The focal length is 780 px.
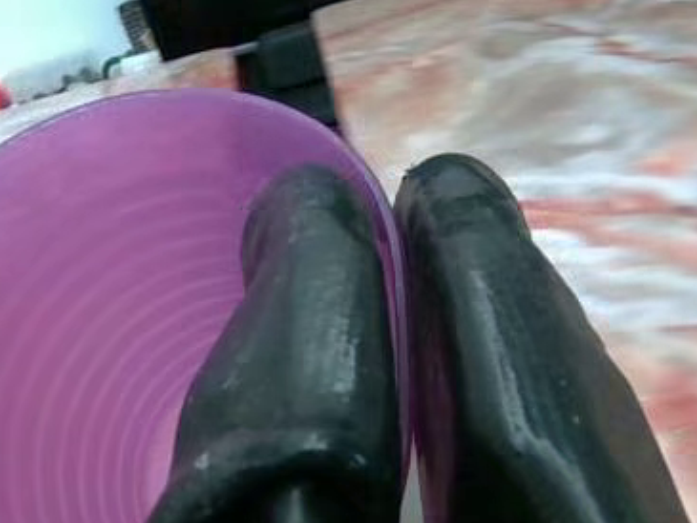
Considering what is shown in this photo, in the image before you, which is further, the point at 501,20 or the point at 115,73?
the point at 115,73

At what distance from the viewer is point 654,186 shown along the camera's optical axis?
33.9 cm

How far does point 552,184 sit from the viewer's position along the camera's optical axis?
36.4cm

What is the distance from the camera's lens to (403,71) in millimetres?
588

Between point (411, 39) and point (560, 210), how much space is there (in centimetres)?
37.2

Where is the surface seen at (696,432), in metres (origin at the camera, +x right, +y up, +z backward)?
(0.097, -0.048, -0.212)

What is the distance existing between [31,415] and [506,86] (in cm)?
43.1

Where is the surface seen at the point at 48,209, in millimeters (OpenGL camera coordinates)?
(-45, 8, -118)

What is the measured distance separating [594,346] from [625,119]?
372mm

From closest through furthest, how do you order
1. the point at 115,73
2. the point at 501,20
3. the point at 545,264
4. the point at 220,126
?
1. the point at 545,264
2. the point at 220,126
3. the point at 501,20
4. the point at 115,73

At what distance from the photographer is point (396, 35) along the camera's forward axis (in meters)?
0.69

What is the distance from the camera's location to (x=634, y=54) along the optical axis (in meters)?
0.50

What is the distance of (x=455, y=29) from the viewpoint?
2.185 ft

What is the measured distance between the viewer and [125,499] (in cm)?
13.4

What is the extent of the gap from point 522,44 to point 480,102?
4.72 inches

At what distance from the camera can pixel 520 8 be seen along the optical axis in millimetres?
678

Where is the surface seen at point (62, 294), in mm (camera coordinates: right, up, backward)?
(-47, -6, -127)

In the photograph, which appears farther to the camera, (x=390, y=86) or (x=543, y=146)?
(x=390, y=86)

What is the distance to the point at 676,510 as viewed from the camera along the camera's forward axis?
0.230 ft

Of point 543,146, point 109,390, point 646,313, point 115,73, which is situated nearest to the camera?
point 109,390

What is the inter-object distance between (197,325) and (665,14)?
1.730ft

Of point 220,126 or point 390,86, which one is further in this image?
point 390,86

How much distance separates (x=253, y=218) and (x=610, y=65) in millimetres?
451
